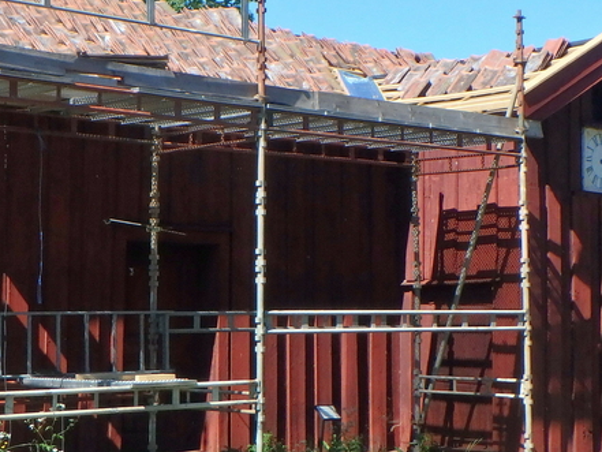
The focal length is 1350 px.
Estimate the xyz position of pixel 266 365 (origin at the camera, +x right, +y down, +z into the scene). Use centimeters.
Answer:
(-35, 142, 1374)

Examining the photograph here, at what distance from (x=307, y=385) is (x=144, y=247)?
2.27 metres

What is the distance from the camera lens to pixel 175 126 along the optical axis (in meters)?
11.9

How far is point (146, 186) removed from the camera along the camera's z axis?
1305 cm

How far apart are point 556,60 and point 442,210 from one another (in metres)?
2.00

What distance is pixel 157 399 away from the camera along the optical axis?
12.5m

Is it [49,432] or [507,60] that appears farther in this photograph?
[507,60]

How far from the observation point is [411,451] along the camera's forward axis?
1426cm

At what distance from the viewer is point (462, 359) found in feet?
47.0

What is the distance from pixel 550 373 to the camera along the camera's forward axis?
1368 cm

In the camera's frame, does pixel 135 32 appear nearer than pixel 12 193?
No

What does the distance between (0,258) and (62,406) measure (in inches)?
56.8

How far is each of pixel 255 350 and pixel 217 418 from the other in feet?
6.07

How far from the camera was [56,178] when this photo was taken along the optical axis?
483 inches

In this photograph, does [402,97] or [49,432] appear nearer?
[49,432]

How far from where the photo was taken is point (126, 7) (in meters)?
15.6

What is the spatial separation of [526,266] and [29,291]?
4.70 metres

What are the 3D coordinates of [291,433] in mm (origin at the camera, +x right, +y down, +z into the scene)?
(-100, 2121, 13817)

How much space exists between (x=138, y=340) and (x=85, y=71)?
3.48m

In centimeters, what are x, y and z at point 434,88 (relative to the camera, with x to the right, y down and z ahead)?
(148, -154, 1520)

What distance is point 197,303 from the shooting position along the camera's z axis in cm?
1395
